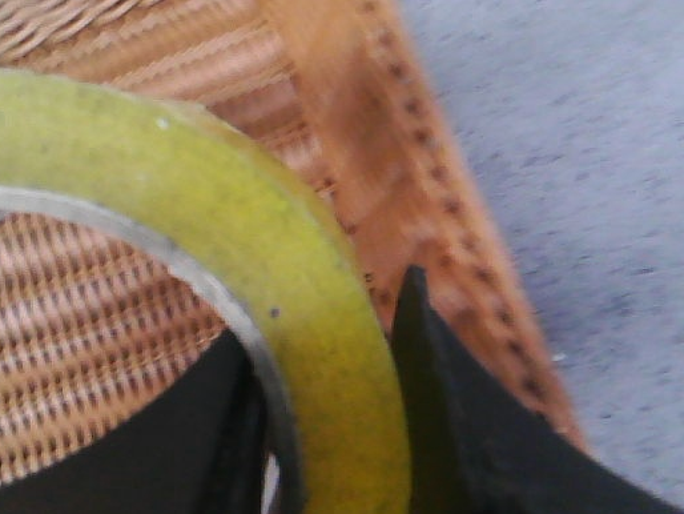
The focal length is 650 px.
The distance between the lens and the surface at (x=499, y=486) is 6.6 centimeters.
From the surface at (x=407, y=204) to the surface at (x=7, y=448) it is 16.7 centimeters.
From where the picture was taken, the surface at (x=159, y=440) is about 7.2 centimeters away.
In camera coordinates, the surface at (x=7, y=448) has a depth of 24.0 centimeters.
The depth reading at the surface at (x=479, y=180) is 25.2 centimeters.
